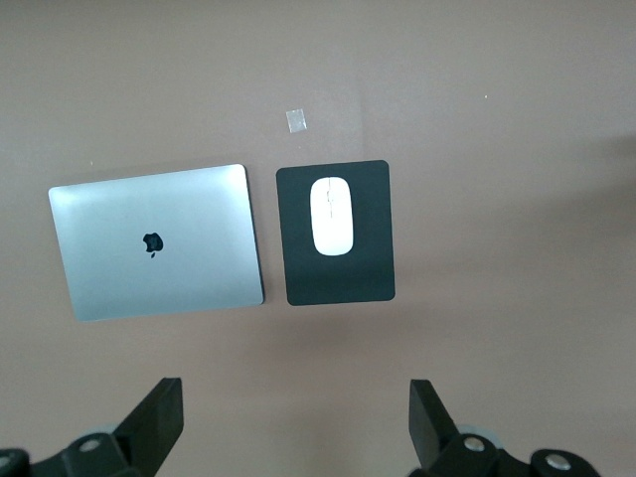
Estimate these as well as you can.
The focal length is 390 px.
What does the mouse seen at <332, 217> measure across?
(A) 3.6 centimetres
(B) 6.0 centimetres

(B) 6.0 centimetres

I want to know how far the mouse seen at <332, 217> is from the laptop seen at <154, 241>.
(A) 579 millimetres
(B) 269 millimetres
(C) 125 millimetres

(B) 269 millimetres

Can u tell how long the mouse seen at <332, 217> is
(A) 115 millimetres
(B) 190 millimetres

(A) 115 millimetres

